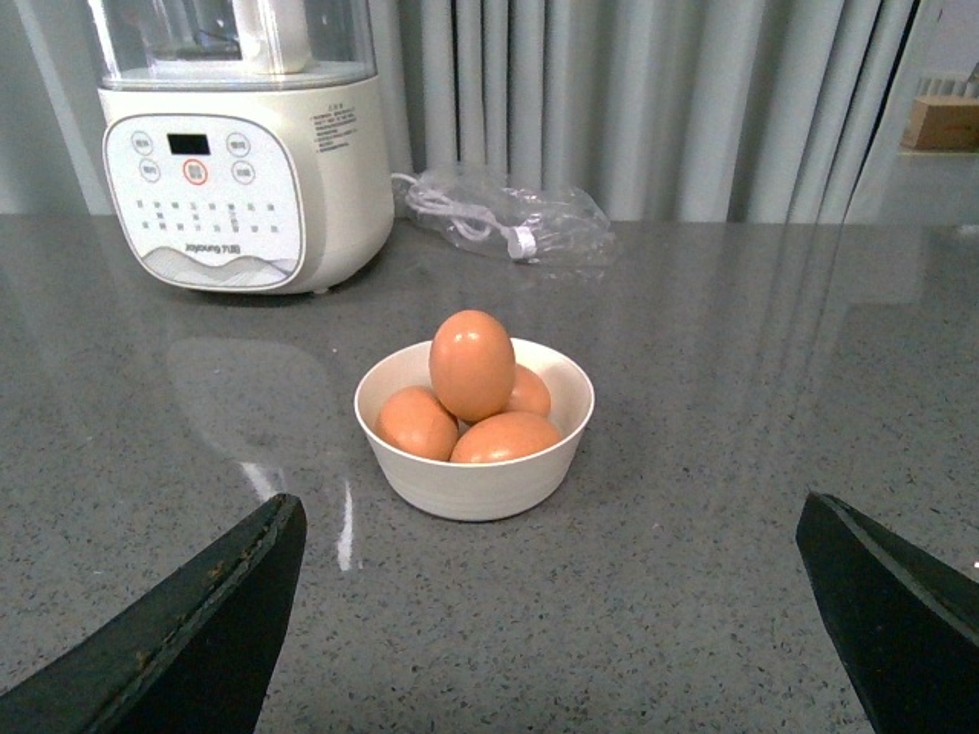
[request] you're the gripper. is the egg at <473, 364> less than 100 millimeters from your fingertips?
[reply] no
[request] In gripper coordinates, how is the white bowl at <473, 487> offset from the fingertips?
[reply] left 16 millimeters / down 106 millimeters / forward 131 millimeters
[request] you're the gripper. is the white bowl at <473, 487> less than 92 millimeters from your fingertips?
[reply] no
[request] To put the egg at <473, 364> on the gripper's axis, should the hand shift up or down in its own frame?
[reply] down
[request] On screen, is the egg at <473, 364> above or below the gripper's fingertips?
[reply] above
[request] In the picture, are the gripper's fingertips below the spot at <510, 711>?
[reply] no
